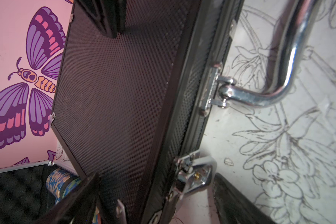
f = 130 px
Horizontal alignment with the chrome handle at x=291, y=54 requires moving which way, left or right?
right
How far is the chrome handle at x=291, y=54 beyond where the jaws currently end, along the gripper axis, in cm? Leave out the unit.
2.4
